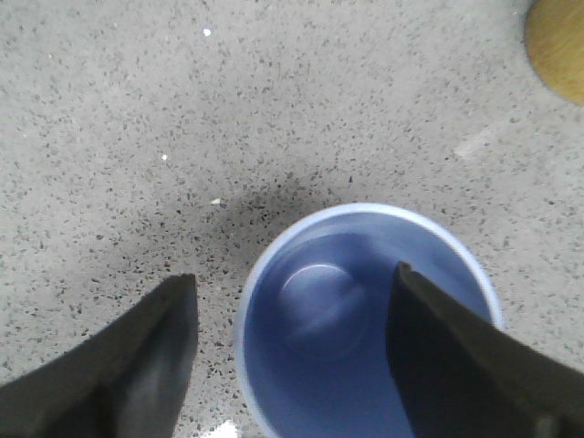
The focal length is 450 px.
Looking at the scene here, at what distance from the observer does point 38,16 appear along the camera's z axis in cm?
24.4

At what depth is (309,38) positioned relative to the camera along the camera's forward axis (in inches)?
10.03

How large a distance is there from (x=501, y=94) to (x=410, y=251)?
0.488 ft

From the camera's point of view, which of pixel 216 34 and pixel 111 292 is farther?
pixel 216 34

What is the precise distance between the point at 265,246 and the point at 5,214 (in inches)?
5.17

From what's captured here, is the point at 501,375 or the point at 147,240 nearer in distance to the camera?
the point at 501,375

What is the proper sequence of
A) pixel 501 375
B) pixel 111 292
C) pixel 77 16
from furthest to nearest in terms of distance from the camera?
pixel 77 16 > pixel 111 292 > pixel 501 375

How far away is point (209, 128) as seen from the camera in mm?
242

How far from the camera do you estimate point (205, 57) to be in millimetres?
248

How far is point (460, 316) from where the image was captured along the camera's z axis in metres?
0.091

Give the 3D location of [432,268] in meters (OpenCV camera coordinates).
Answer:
(0.048, 0.024, 0.153)

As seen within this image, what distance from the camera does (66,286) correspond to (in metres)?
0.223

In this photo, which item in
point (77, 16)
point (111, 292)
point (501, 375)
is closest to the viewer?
point (501, 375)

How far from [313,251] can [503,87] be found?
0.147 m

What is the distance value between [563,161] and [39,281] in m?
0.285

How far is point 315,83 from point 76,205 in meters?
0.142

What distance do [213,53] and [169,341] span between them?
0.191 metres

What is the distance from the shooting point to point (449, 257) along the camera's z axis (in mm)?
138

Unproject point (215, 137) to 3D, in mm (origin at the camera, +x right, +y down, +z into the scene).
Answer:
(-42, -33, 241)

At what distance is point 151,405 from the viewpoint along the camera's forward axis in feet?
0.282

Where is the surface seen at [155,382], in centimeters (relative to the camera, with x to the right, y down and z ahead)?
(-2.7, 3.6, 8.7)

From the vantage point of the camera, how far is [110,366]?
73mm

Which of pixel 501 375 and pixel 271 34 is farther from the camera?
pixel 271 34
